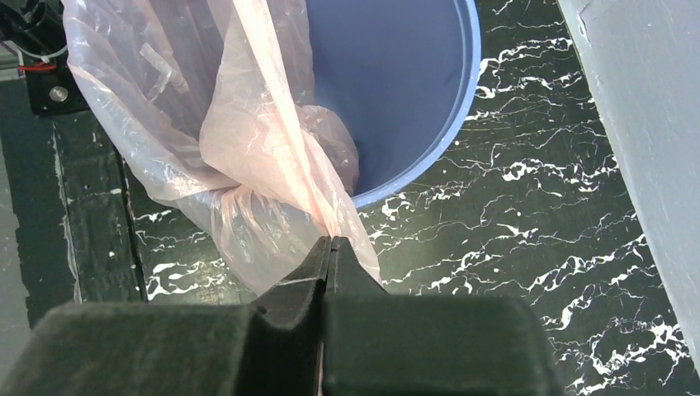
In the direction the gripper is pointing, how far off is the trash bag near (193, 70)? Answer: Around 18.3 cm forward.
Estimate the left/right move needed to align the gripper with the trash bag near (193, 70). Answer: It comes to 11.6 cm left.
